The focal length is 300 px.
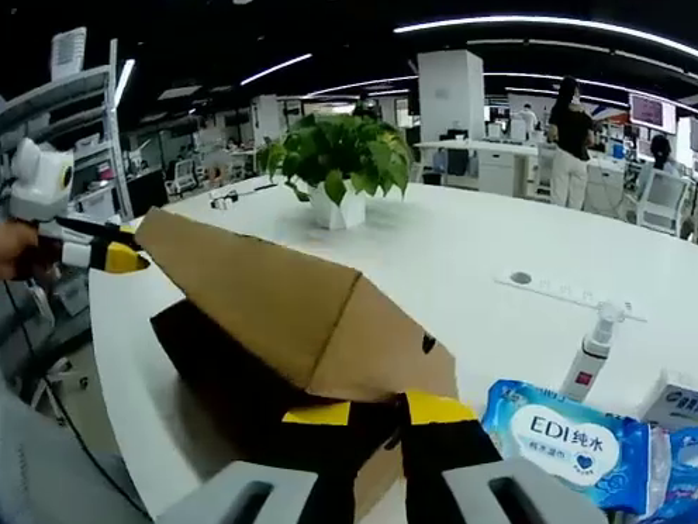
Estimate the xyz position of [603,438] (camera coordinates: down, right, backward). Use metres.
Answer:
(0.150, 0.206, -0.144)

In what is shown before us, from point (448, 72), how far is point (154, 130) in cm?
615.7

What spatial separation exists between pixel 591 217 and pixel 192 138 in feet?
22.855

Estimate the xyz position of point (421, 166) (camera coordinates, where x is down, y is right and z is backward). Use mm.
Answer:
(-1428, 1063, -4184)

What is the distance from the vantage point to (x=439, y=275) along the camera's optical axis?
489 mm

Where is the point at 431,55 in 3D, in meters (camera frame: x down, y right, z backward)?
(-3.876, 1.433, -4.417)

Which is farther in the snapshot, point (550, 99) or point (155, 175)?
point (550, 99)

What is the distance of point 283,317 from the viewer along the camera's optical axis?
0.291 feet

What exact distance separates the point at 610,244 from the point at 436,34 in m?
5.118

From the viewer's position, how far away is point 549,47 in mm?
3097

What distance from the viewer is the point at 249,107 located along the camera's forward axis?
6.042 meters

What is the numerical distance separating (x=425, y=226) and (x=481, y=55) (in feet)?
19.645

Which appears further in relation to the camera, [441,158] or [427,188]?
[441,158]

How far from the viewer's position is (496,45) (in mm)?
3778

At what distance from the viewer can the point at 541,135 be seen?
12.931 feet

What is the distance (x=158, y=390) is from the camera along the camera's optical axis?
29.4 cm

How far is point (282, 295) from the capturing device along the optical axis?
0.307 feet

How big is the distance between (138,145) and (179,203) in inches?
219.66

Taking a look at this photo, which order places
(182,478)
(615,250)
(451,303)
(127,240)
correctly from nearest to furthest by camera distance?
(182,478)
(127,240)
(451,303)
(615,250)

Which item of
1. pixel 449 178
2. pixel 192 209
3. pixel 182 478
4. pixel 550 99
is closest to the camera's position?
pixel 182 478

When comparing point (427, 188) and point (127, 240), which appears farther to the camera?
point (427, 188)

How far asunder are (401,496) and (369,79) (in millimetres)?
6690

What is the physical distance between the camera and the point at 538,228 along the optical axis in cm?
63.5
